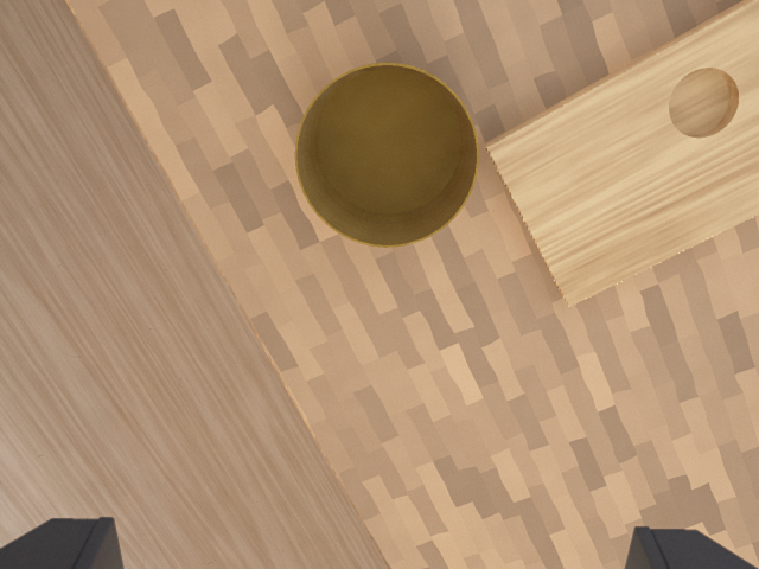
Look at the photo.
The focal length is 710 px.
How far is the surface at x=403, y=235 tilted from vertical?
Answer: 3 deg
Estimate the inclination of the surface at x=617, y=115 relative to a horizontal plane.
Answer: 0 deg
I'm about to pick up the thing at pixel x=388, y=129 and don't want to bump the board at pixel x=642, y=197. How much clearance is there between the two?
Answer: 10 mm
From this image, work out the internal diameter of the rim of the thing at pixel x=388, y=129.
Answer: 82 mm
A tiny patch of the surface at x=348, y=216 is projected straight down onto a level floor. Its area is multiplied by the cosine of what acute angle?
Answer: 85 deg
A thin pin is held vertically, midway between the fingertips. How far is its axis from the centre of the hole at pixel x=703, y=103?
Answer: 154 mm
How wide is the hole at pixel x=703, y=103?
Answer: 33 mm
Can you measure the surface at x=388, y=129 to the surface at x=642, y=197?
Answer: 134 mm
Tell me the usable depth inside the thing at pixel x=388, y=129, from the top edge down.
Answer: 48 mm
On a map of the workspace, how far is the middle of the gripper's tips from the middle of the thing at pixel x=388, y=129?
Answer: 17 mm
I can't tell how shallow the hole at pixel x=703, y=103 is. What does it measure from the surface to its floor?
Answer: 11 mm
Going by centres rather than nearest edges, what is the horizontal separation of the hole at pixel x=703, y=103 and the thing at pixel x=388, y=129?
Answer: 155 mm
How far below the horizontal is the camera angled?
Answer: 70 deg
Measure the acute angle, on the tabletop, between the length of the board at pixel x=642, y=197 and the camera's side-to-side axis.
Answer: 30 deg
